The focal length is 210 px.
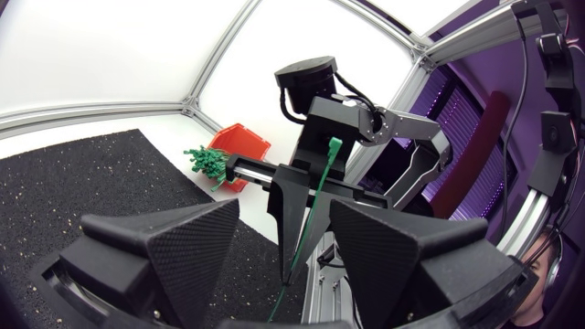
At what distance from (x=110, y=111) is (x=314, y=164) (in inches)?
23.26

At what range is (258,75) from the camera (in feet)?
2.60

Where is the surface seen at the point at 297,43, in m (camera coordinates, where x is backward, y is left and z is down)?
(-0.741, -0.054, -0.416)

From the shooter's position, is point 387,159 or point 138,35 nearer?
point 138,35

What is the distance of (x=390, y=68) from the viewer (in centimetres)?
69.4

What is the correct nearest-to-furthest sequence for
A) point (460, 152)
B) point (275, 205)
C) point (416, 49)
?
point (275, 205) → point (416, 49) → point (460, 152)

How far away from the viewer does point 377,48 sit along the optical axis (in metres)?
0.69

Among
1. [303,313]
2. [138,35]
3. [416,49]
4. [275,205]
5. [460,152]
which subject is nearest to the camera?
[275,205]

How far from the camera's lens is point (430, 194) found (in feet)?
7.29

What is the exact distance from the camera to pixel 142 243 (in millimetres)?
37

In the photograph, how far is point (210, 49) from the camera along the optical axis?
760 millimetres

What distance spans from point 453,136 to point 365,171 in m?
2.43

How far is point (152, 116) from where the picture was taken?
0.63 metres

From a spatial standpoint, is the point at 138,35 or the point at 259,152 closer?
the point at 138,35

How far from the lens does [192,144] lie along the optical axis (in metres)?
0.65

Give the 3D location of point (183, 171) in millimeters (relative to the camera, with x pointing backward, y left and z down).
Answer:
(-498, 264, 59)

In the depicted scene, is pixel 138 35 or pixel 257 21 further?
pixel 257 21

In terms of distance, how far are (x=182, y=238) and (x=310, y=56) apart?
0.80 m

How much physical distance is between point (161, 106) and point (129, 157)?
0.34 metres

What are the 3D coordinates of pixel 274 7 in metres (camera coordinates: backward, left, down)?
(-0.724, 0.039, -0.593)

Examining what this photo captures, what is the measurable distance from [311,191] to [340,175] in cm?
3.0

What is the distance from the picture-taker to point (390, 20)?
65.6 centimetres

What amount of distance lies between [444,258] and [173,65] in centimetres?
80.8
